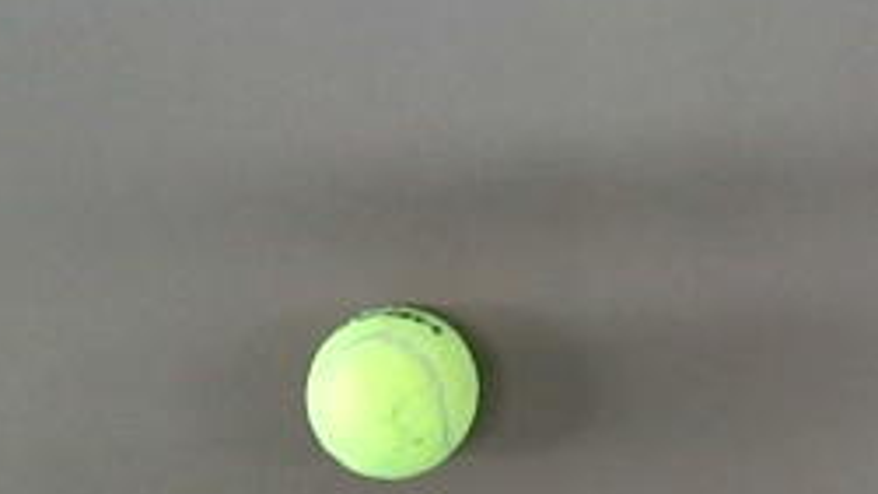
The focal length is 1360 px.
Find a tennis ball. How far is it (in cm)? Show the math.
Pixel: (393, 394)
Edges: (393, 306), (393, 481)
Apparent size = 481 − 306 = 175 px
True size ≈ 6.5 cm
Distance = focal length × true size / apparent size = 1360 × 6.5 / 175 = 50.5 cm
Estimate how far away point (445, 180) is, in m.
0.553
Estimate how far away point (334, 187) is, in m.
0.553
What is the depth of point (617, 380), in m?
0.568
